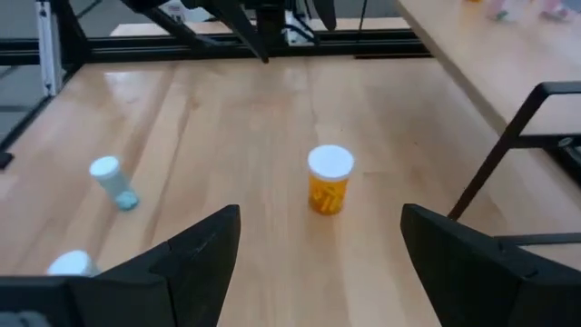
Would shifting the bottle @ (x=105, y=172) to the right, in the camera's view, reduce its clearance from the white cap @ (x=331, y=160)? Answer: Yes.
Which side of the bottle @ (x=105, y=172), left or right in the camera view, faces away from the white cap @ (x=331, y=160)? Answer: Left.
